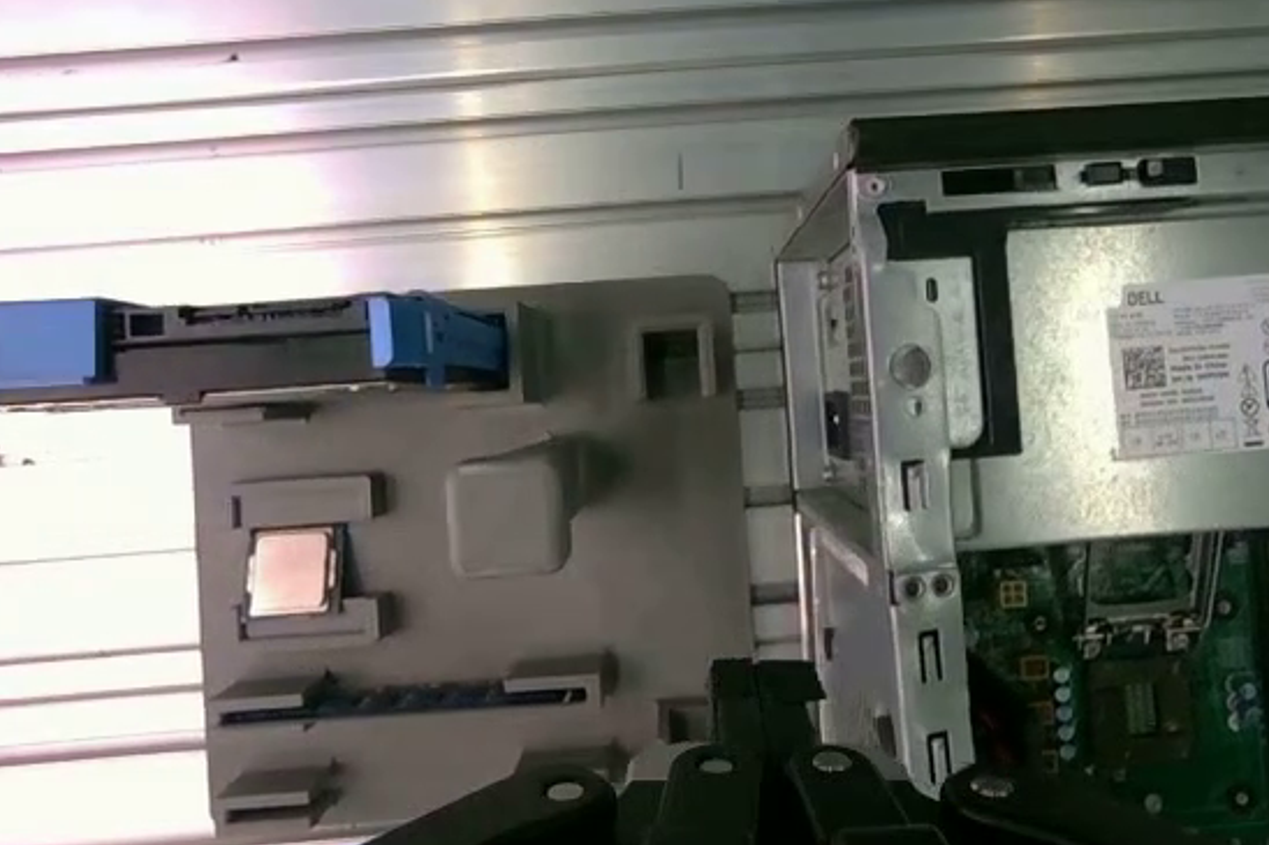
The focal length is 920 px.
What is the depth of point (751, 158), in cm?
38.2
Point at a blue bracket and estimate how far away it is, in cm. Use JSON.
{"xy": [438, 339], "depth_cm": 24.0}
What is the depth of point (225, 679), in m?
0.359
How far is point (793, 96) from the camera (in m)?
0.384
